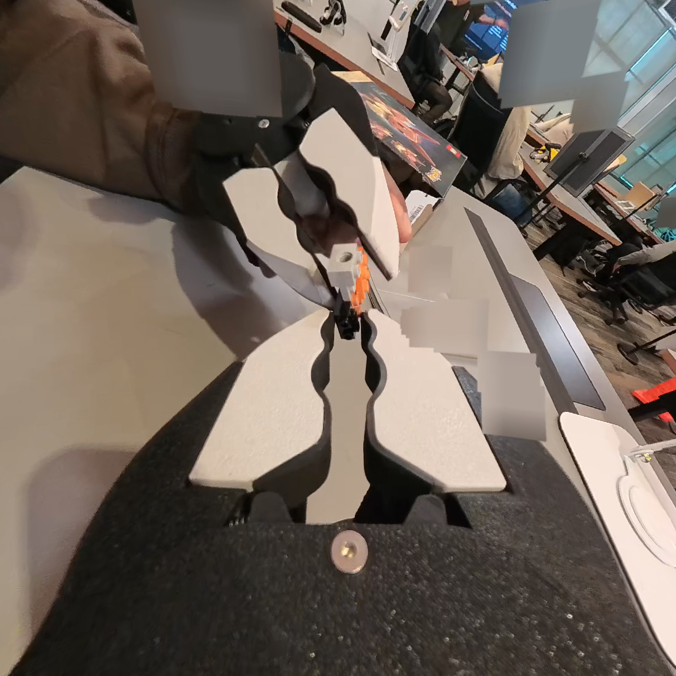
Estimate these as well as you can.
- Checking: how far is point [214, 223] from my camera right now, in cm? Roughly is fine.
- 30 cm
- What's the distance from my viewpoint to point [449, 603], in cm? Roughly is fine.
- 4 cm
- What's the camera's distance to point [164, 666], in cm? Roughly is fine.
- 4 cm
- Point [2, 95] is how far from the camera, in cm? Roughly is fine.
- 23 cm
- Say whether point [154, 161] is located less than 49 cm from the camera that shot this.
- yes
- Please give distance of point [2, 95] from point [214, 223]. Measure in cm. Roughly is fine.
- 15 cm
